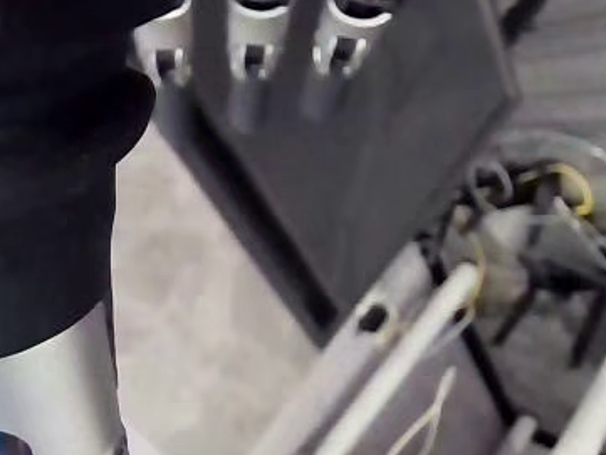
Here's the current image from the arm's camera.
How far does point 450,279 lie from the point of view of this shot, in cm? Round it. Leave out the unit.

117

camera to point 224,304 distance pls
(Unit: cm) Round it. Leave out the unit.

38

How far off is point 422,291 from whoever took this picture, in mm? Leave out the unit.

1197

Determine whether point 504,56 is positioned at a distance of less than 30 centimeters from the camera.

Nope.

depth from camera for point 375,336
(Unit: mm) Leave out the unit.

1179

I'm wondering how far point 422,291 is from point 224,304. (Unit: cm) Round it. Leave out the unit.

89

